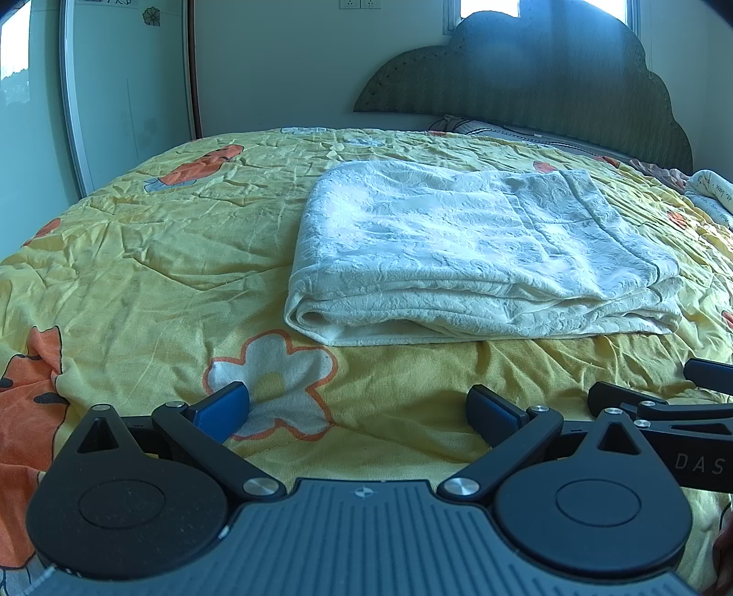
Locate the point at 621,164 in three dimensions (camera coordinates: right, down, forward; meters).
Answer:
(0.728, -0.407, 0.695)

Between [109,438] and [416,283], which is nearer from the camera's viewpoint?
[109,438]

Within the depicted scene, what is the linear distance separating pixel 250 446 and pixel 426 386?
82mm

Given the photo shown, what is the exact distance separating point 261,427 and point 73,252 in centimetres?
28.7

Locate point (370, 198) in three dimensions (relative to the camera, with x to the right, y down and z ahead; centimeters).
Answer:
(0.7, -8.9, 26.8)

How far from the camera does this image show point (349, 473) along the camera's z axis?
4.79 inches

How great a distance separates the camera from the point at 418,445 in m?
0.132

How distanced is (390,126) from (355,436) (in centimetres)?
146.5

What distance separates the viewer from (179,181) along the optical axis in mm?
396

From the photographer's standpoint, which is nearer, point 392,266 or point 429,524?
point 429,524

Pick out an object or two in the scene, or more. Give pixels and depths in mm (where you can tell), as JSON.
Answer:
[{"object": "dark scalloped headboard", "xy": [527, 87], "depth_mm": 1164}, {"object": "white patterned pants", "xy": [477, 248]}, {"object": "mirrored wardrobe door", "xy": [124, 92], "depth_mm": 743}, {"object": "yellow bedspread", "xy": [138, 257], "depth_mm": 240}]

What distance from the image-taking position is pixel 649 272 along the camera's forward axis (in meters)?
0.170

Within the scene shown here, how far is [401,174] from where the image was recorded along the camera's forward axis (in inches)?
11.55

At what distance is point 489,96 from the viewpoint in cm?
120.8

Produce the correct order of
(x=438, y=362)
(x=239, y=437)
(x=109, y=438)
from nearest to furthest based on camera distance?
(x=109, y=438), (x=239, y=437), (x=438, y=362)

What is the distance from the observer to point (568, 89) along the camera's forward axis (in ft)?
3.736

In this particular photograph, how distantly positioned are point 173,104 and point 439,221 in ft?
4.601

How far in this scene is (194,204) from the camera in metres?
0.327
